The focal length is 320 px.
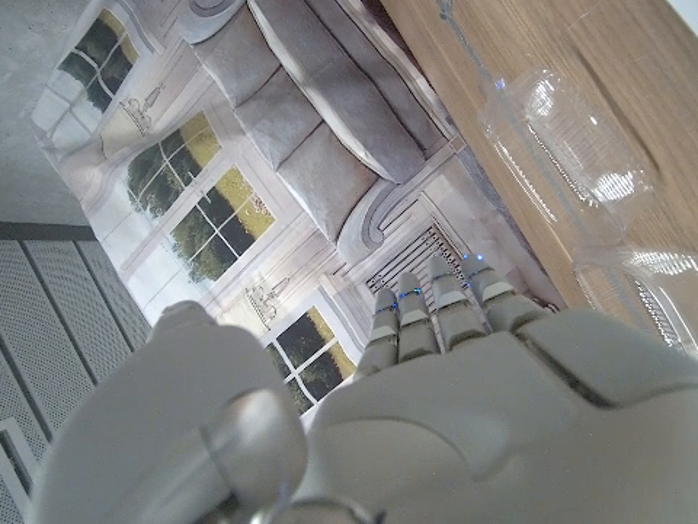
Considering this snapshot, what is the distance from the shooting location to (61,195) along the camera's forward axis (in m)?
1.507

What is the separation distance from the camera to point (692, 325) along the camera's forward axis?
0.769 feet

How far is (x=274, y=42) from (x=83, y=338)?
1.375 meters

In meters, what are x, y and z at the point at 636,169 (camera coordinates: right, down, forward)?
(0.205, -0.060, 0.222)

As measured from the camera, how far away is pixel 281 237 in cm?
74.9

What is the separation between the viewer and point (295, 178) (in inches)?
28.39

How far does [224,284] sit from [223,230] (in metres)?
0.119

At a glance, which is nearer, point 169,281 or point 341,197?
point 341,197

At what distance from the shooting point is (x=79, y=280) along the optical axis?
61.38 inches

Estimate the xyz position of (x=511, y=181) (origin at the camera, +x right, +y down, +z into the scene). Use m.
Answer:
(0.264, -0.120, 0.514)

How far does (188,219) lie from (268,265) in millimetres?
219

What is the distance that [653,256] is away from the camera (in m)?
0.248

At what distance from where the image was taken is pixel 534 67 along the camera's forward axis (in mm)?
280

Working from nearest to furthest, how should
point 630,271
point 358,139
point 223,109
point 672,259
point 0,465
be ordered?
point 672,259, point 630,271, point 358,139, point 223,109, point 0,465

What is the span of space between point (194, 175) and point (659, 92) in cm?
81.0

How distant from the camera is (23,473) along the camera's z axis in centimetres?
105.1

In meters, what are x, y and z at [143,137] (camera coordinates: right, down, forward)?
(-0.523, -0.291, 0.864)

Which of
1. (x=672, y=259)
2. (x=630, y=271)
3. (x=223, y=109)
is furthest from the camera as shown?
(x=223, y=109)

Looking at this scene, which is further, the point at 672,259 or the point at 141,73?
the point at 141,73

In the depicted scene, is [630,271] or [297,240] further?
[297,240]

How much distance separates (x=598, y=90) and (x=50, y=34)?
1.362m

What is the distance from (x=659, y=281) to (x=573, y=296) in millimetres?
310

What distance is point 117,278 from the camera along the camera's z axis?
173.7 cm
